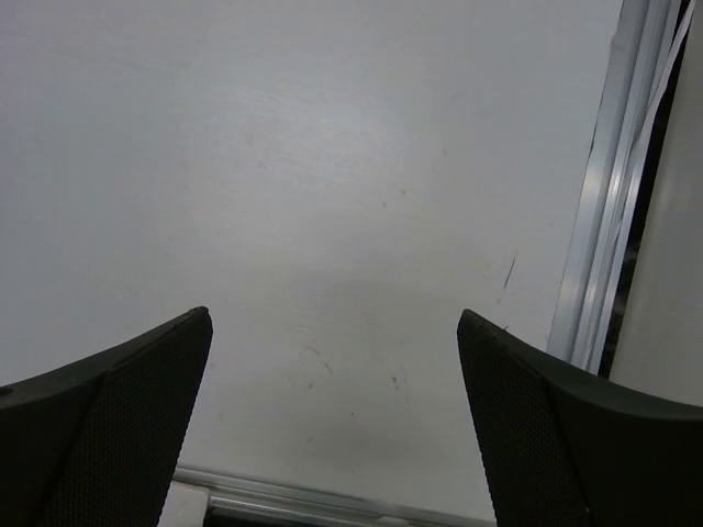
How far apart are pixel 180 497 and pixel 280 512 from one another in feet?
0.337

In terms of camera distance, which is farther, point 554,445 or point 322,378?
point 322,378

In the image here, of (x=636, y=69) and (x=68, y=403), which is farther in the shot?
(x=636, y=69)

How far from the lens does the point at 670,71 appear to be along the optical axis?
42.5 centimetres

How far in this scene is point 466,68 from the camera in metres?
0.418

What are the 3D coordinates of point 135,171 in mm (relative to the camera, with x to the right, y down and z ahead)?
(-213, -97, 421)

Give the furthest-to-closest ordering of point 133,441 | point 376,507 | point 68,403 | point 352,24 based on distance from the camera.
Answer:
point 376,507
point 352,24
point 133,441
point 68,403

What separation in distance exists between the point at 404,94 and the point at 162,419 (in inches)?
15.21

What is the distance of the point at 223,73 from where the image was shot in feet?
1.363

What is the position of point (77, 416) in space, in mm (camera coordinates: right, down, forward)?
(-49, 26, 76)

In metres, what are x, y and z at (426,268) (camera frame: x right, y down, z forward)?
(0.074, -0.002, 0.429)

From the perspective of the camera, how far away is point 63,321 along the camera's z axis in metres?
0.429

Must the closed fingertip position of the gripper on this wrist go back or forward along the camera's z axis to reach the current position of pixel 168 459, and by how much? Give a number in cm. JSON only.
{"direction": "back", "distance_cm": 3.5}

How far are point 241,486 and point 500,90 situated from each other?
47.7cm

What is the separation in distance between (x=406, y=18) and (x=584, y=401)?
1.427ft

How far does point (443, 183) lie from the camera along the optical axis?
1.391 ft

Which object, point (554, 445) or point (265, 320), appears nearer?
point (554, 445)

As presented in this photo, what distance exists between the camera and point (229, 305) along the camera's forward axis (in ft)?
1.409

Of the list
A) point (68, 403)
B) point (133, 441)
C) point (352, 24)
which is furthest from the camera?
point (352, 24)

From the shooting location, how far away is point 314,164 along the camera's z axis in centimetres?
42.2

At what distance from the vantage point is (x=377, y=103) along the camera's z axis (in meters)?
0.419

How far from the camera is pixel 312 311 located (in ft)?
1.412

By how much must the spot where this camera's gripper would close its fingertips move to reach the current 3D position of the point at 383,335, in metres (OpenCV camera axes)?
(0.038, 0.049, 0.283)

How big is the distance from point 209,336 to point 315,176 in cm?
29.9

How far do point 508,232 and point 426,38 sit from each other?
0.673 feet

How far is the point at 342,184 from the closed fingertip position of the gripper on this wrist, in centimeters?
29.1

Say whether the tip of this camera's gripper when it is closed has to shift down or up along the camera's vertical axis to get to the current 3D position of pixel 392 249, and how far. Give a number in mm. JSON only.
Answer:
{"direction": "up", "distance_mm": 37}
